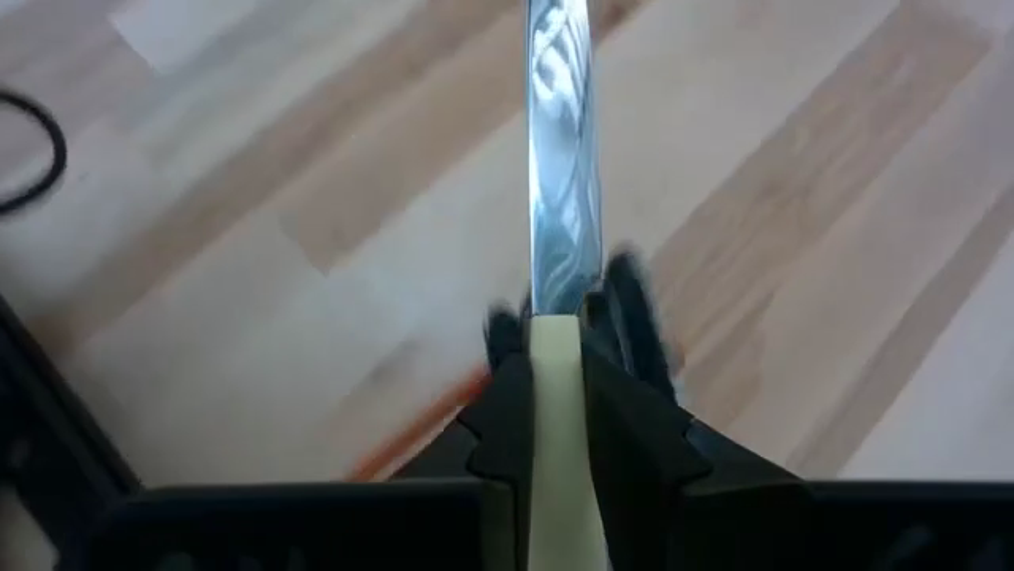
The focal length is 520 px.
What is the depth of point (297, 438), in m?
0.19
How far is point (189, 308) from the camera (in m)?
0.21
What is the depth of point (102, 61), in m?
0.24
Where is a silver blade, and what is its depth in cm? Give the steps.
Position in the image: (564, 200)
Endpoints: (530, 157), (595, 155)
Size in the image = sqrt((595 - 530)^2 + (157 - 155)^2) = 65 px
True size ≈ 1.4 cm
Depth = focal length * true size / size in the image = 520 * 1.4 / 65 = 11.2 cm
